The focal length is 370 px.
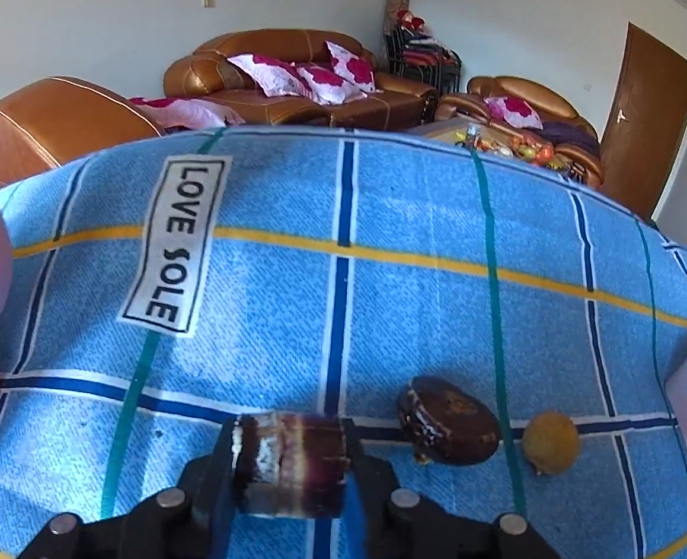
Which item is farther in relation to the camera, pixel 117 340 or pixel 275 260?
pixel 275 260

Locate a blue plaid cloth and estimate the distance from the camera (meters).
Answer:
(417,301), 0.162 meters

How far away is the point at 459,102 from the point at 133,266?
3.310m

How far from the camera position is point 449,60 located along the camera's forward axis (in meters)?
3.166

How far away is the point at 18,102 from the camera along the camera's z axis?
56.0 cm

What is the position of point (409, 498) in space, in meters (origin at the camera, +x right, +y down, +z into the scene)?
(0.017, 0.050, 0.073)

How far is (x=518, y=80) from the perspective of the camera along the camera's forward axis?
2.944 metres

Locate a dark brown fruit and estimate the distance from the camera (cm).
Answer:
(449,428), 10.6 cm

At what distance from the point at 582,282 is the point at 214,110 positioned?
121.4cm

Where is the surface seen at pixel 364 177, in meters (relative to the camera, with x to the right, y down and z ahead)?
(0.012, -0.053, 0.185)

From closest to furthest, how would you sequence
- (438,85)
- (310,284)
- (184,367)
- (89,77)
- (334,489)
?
(334,489)
(184,367)
(310,284)
(89,77)
(438,85)

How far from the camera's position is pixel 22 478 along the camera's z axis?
8.1 cm

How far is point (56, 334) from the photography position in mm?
129

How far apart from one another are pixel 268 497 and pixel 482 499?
0.279 feet

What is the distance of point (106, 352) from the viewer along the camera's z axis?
122 mm

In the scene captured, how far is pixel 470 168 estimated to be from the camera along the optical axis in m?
0.200

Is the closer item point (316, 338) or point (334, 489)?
point (334, 489)

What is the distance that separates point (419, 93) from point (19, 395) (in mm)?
3294

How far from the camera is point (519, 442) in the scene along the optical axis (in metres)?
0.133

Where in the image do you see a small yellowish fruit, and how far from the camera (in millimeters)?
(550,443), 118 millimeters
